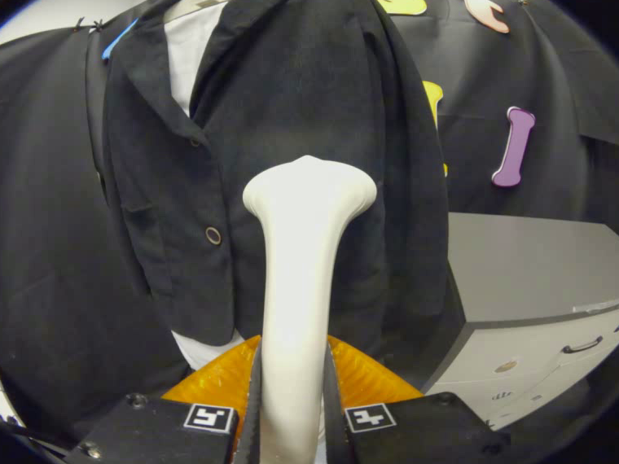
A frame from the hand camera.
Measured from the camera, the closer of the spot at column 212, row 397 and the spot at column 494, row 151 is the spot at column 212, row 397.
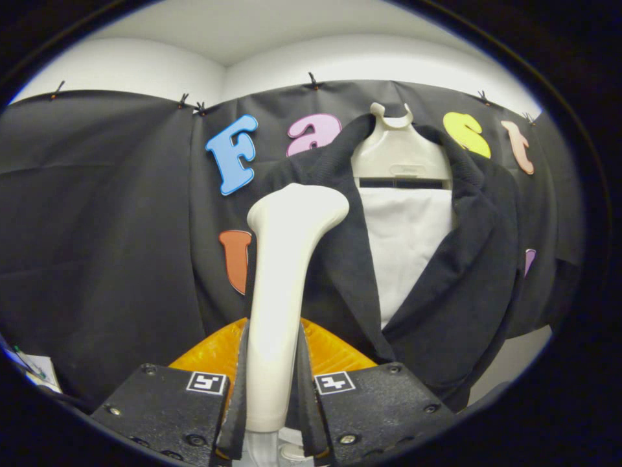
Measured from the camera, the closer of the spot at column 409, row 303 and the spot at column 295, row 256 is the spot at column 295, row 256.
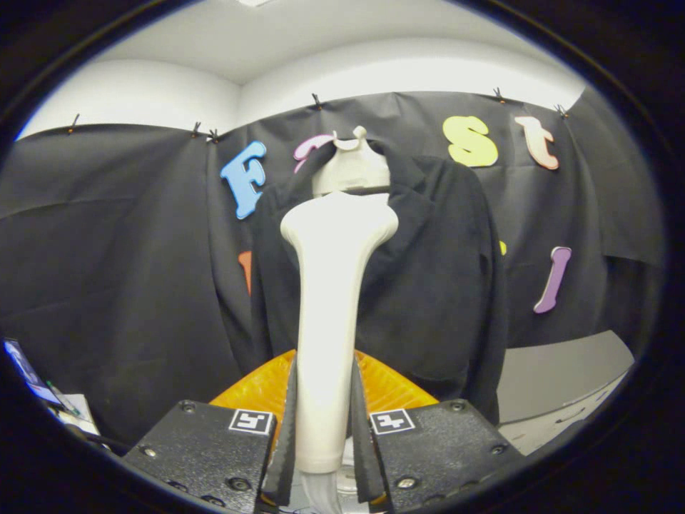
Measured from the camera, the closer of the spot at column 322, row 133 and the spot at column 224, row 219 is the spot at column 322, row 133.
